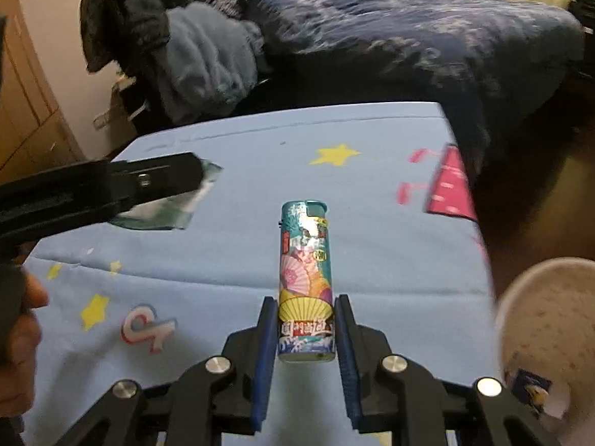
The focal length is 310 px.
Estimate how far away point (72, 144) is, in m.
1.543
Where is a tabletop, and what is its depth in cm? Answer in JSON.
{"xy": [358, 214], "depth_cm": 25.0}
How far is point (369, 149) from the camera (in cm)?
32.3
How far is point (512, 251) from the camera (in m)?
0.751
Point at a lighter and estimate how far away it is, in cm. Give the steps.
Location: (305, 281)
Edges: (279, 281), (331, 281)
Apparent span = 331 − 279 = 52 px
True span ≈ 2.0 cm
Distance from the camera = focal length × true span / apparent span = 310 × 2.0 / 52 = 11.9 cm
